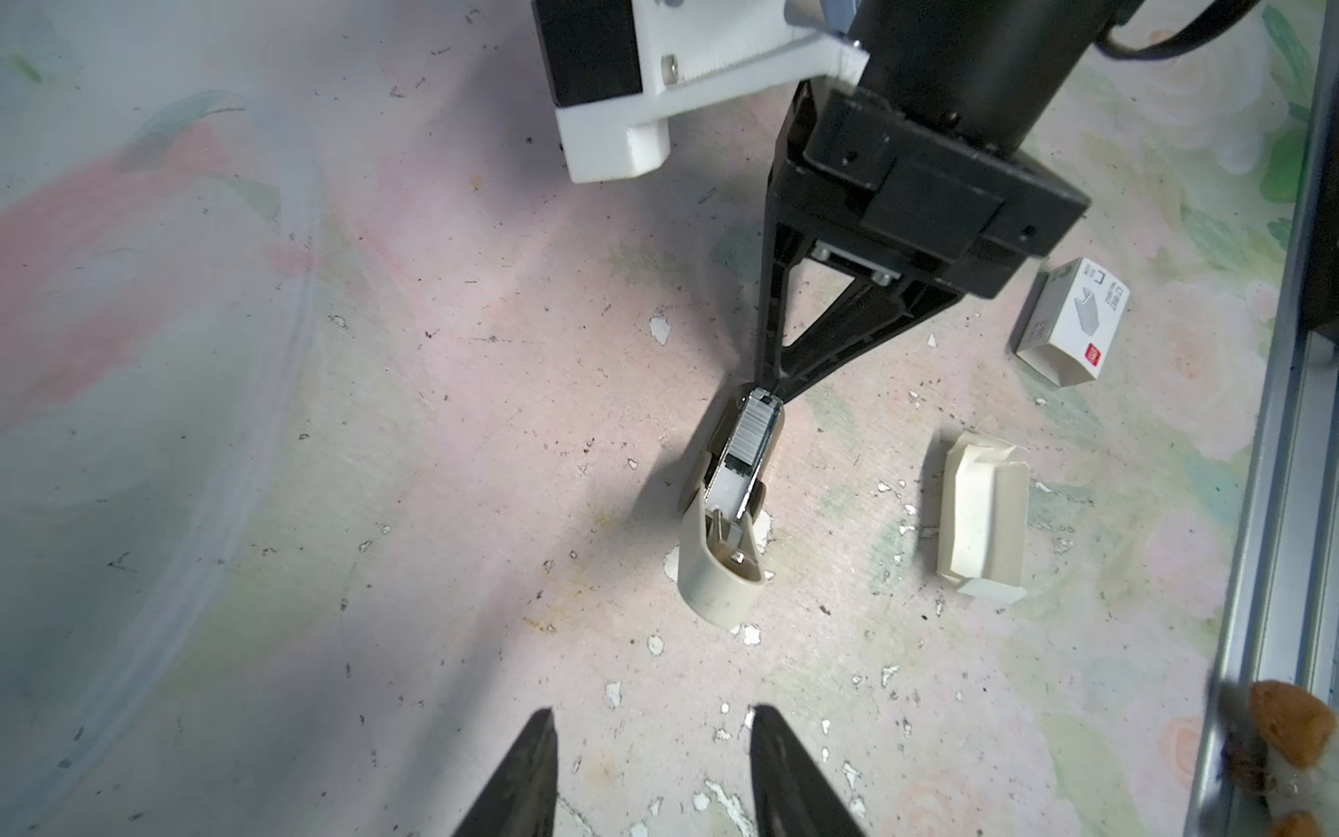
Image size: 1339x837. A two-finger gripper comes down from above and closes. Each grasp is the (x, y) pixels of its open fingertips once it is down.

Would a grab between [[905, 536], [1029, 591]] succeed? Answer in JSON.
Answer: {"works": true}

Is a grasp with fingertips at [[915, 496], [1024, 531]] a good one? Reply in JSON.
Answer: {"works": true}

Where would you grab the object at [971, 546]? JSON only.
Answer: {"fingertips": [[955, 618], [968, 414]]}

